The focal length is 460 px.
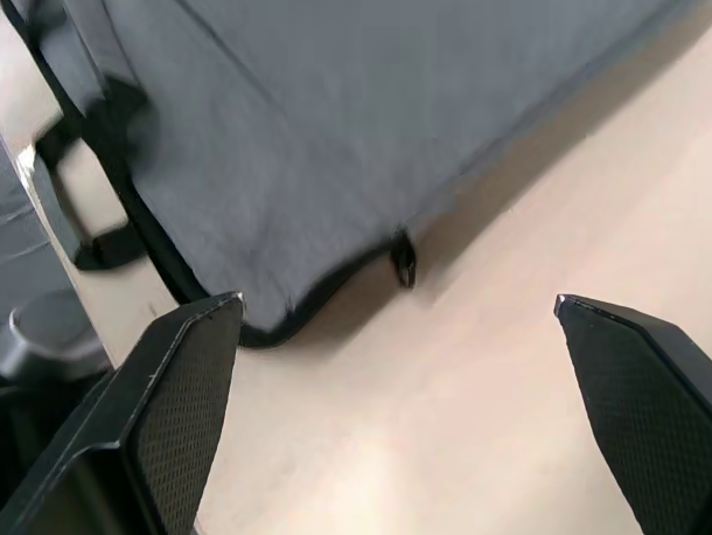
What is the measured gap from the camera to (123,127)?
0.244m

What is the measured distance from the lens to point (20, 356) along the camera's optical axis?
394 mm

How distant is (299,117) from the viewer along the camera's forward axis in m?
0.194

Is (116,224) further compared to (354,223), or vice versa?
(116,224)

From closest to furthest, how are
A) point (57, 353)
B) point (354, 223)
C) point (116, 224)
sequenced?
point (354, 223) < point (116, 224) < point (57, 353)

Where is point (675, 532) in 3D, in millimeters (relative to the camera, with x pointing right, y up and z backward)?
(45, -37, -64)

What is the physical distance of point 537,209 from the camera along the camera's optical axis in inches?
7.38

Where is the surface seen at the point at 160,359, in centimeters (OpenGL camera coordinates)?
(-2.9, -1.4, -6.8)

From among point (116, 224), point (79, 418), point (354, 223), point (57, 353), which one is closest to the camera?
point (79, 418)

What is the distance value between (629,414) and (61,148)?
0.334m

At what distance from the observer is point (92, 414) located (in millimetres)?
61

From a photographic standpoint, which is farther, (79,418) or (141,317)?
(141,317)

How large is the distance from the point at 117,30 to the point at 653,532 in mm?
307

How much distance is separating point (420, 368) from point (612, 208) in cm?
9.8

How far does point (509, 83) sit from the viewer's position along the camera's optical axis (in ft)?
0.584

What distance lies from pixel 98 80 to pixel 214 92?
83 millimetres

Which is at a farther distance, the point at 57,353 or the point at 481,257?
the point at 57,353

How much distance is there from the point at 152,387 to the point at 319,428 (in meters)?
0.137

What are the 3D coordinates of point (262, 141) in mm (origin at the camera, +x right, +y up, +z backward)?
(-41, 55, -201)

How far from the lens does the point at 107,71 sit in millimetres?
249

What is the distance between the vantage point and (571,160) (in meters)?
0.186

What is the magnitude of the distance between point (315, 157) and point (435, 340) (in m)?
0.089

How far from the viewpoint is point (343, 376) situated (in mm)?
193
